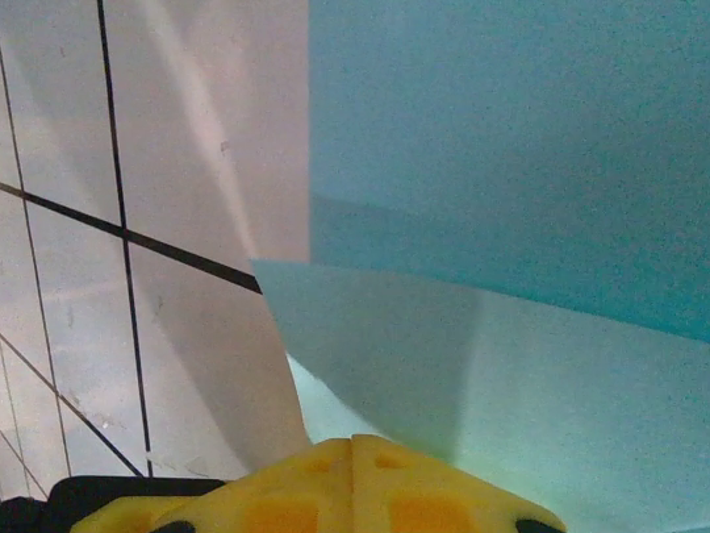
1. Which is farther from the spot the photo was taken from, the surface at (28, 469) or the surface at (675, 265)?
The surface at (28, 469)
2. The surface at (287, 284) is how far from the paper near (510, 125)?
6 centimetres
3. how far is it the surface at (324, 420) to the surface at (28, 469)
33 centimetres
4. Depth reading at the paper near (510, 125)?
7 centimetres
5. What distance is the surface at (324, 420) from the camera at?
11 centimetres
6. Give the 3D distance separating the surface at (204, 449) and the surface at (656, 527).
13 centimetres
